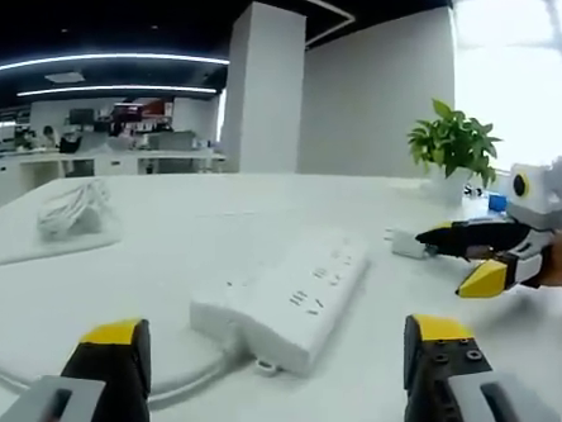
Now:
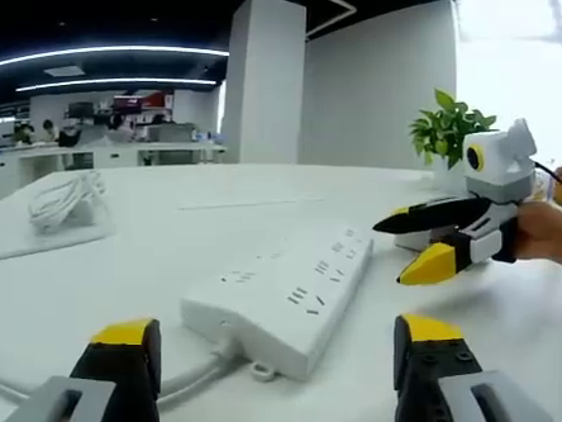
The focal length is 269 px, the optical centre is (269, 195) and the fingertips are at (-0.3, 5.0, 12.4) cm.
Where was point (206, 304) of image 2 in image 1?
[214, 306]
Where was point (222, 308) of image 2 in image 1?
[229, 309]
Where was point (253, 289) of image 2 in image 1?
[257, 292]
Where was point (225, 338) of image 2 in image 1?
[232, 337]
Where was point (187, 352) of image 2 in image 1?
[194, 350]
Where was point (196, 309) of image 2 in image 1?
[204, 310]
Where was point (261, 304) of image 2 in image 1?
[265, 305]
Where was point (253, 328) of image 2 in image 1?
[258, 328]
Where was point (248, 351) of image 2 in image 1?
[253, 348]
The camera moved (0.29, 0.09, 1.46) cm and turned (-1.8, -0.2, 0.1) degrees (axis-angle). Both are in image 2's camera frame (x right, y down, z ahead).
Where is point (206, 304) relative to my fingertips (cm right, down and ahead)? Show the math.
In image 1: (214, 306)
Lens distortion: small
Corrected for the turn = (214, 306) rotated by (1.8, 0.2, -0.1) degrees = (216, 296)
Disparity in x = 216 - 206 = 10 px
Pixels from centre = 216 - 269 = -53 px
Depth = (focal length * move right - pixels from centre * move ahead) / disparity = (269 * 0.29 - (-53) * 1.46) / 10 = (78.01 - (-77.38)) / 10 = 155.39 / 10 = 15.5 cm
Right of the camera: about -3.9 cm
Down from the camera: about 6.8 cm
Offset = (right, down, depth) - fingertips = (-3.9, 6.8, 15.5) - (-0.3, 5.0, 12.4) = (-3.6, 1.8, 3.1) cm
Is that point where the fingertips would close? no
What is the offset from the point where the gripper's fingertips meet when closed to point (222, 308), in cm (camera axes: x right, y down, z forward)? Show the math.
In image 1: (229, 309)
Lens distortion: small
Corrected for the turn = (229, 309) rotated by (1.8, 0.2, -0.1) degrees = (231, 299)
Disparity in x = 231 - 222 = 9 px, too small to triangulate
Estimated depth: about 14.1 cm
Right of the camera: about -2.7 cm
Down from the camera: about 6.4 cm
Offset = (right, down, depth) - fingertips = (-2.7, 6.4, 14.1) - (-0.3, 5.0, 12.4) = (-2.4, 1.4, 1.7) cm
Is that point where the fingertips would close? no
